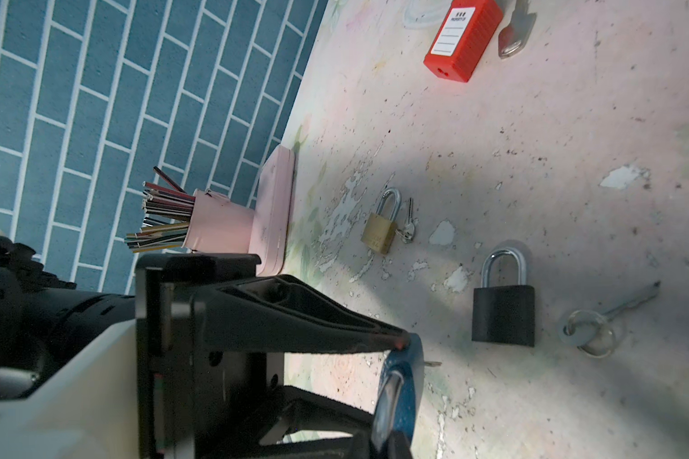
Which direction, left or right, in the image should the black padlock @ 504,313 be carried to place it onto the brass padlock @ 380,230?
Answer: Left
Spin the picture a full turn in its own plane. Which side of the black padlock @ 504,313 is the brass padlock @ 380,230 on then, left or right?
Answer: Left
